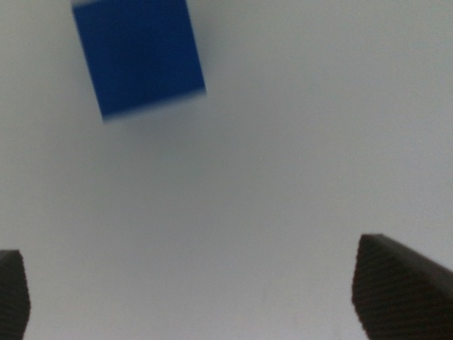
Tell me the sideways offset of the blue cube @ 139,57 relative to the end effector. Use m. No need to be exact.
Left: 0.02 m
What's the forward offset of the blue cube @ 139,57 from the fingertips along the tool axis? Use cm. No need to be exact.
About 9 cm
